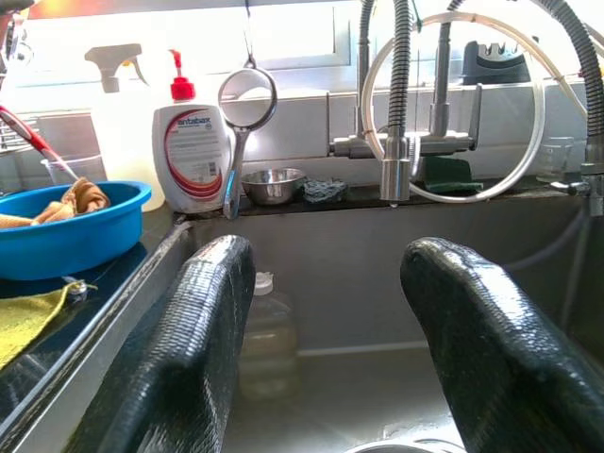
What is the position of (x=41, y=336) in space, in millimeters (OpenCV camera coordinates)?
(-171, 74, 242)

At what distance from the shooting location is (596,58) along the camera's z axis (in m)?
0.34

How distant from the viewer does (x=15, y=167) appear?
0.48 metres

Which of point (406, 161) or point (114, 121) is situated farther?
point (114, 121)

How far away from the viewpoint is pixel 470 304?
0.07m

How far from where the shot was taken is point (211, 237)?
1.567ft

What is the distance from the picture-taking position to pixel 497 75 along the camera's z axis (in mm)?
527

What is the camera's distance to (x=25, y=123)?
42.1 centimetres

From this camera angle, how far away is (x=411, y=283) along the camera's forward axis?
0.10m

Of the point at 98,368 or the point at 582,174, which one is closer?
the point at 98,368

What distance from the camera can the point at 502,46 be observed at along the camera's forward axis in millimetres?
520

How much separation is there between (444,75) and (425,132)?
0.07m

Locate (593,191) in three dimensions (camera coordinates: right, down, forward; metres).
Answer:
(0.277, -0.031, 0.356)

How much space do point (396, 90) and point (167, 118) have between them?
0.894 ft

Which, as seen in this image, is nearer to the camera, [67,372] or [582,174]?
[67,372]

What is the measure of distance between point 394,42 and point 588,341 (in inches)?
18.66

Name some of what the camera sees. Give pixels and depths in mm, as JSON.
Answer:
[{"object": "white pump bottle", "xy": [193, 143], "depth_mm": 447}]

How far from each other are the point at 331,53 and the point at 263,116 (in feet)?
0.58
